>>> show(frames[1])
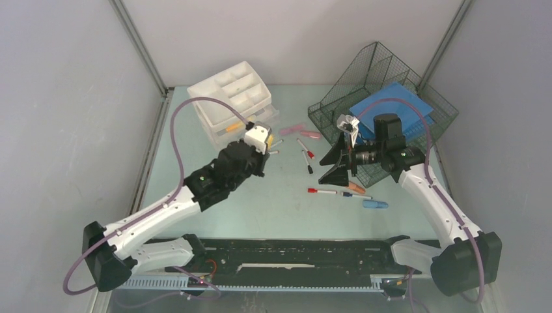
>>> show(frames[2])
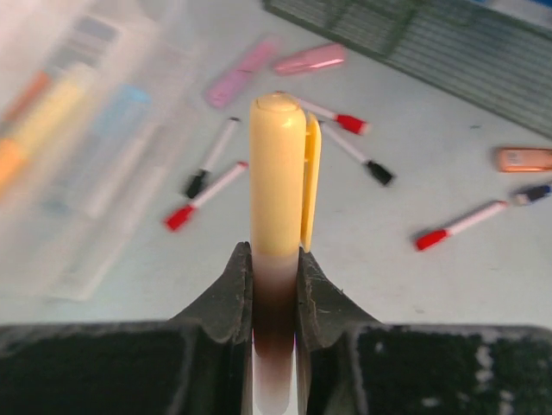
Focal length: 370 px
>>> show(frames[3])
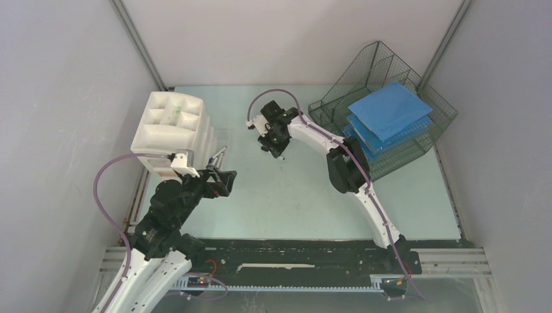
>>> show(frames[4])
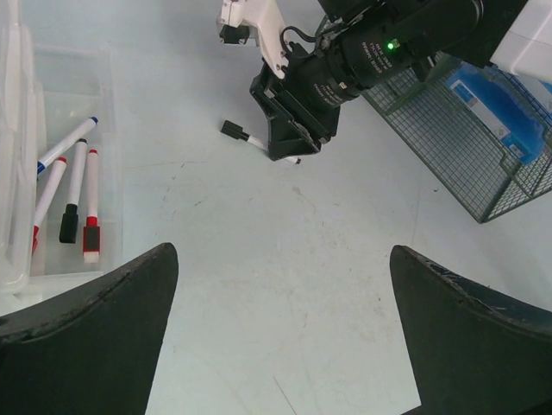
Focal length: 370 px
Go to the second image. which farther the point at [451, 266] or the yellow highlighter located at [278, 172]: point at [451, 266]
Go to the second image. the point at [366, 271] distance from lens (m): 0.367
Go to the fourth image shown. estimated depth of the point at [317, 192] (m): 0.465
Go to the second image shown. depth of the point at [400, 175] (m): 0.396
